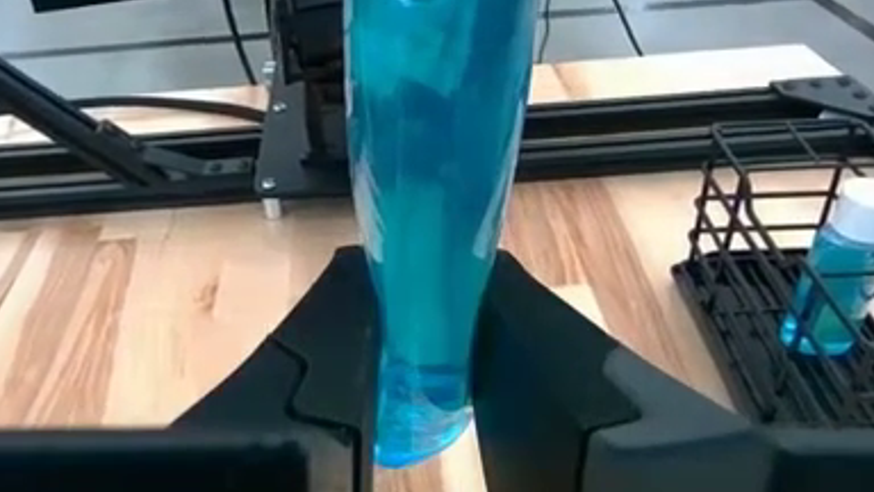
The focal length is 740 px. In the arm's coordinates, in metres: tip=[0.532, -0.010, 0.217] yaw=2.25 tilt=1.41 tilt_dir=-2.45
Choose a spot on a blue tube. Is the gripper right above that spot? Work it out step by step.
Blue tube: pixel (433, 197)
Where the gripper would land: below the picture
Gap right in the picture ≈ 0.000 m
Gap up in the picture ≈ -0.017 m (measured in the arm's xy plane; from this camera angle, the point appears above the landing spot)
Picture right, in the arm's axes = (cos(yaw), sin(yaw)) = (cos(2.25), sin(2.25)) = (-0.628, 0.778)
Picture up, in the arm's axes = (-sin(yaw), cos(yaw)) = (-0.778, -0.628)
Move = gap right × picture right + gap up × picture up = 0.000 × (-0.628, 0.778) + (-0.017) × (-0.778, -0.628) = (0.013, 0.011) m
New position = tip + move = (0.532, -0.010) + (0.013, 0.011) = (0.545, 0.001) m
Distance to move = √(0.013² + 0.011²) = 0.017 m
Lined up (within 0.02 m)? 0.017 < 0.02, so yes
